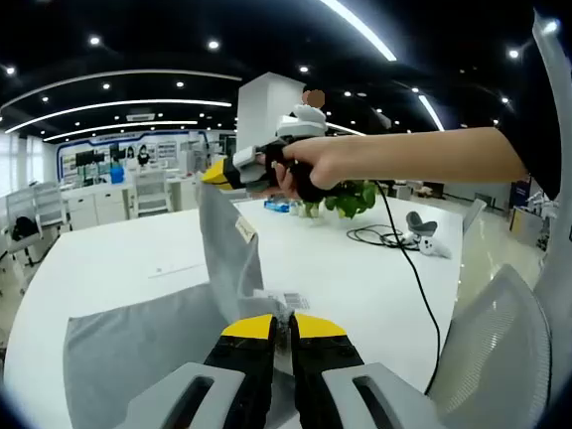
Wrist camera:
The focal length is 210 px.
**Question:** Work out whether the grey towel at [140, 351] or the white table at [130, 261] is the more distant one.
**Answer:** the white table

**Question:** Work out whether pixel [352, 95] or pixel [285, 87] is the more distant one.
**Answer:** pixel [352, 95]

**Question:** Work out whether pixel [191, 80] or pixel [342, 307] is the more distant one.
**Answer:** pixel [191, 80]

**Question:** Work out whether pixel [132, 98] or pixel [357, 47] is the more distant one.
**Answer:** pixel [132, 98]

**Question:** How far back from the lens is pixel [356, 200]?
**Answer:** 2.6 ft

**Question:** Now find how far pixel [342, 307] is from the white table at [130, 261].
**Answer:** 1.9 ft

